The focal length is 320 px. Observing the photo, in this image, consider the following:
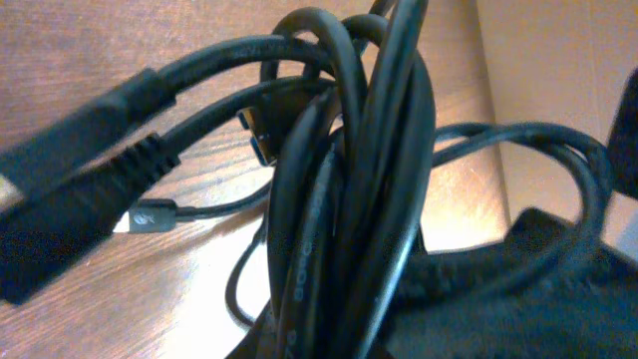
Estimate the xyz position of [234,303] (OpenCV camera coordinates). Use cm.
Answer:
(-5.6, 8.2, 21.4)

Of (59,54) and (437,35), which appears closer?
(59,54)

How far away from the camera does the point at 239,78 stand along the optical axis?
227 millimetres

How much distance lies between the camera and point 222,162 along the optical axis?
0.705 feet

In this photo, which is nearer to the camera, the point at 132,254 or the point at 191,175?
the point at 132,254

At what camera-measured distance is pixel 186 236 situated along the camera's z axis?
0.193 m

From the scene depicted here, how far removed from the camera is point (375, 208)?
0.225 feet

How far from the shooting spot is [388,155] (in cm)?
7.0

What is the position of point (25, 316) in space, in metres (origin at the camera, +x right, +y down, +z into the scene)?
(-0.128, 0.059, 0.139)

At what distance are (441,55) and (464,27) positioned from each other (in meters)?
0.156

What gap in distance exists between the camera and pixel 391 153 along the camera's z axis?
0.231 ft

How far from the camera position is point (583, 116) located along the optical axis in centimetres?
64.6

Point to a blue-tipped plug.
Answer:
[261,148]

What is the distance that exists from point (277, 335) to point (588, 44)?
2.646 ft

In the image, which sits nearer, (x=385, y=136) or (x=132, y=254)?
(x=385, y=136)

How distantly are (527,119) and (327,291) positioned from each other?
2.630ft

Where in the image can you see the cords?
(348, 189)

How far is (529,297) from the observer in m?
0.083

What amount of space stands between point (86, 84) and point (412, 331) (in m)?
0.183
